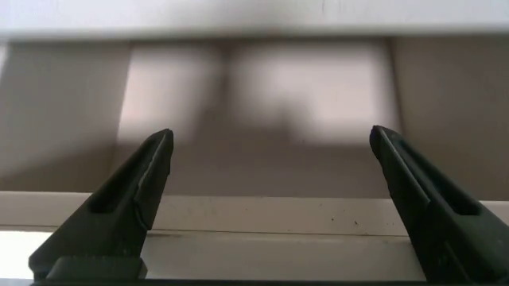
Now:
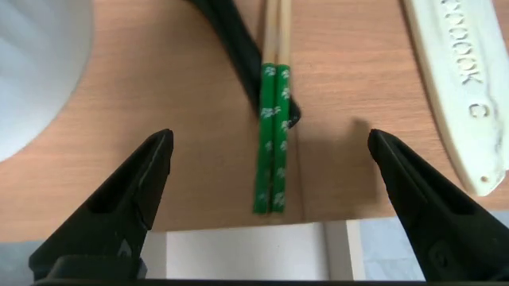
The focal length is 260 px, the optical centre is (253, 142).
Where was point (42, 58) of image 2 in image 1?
out of view
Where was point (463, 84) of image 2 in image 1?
out of view
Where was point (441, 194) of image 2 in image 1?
on the gripper
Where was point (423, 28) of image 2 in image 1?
out of view
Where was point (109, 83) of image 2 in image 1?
out of view
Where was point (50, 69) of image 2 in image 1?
out of view
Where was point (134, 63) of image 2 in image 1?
out of view
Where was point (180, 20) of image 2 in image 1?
out of view
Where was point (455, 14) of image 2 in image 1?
out of view
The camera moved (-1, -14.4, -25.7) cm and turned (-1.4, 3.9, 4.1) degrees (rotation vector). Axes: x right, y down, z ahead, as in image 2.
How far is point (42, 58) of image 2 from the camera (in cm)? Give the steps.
Match in image 1: out of view, so can't triangulate
Depth ≈ 13.6 cm
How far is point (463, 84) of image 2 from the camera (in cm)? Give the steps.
Match in image 1: out of view, so can't triangulate
Depth ≈ 14.3 cm
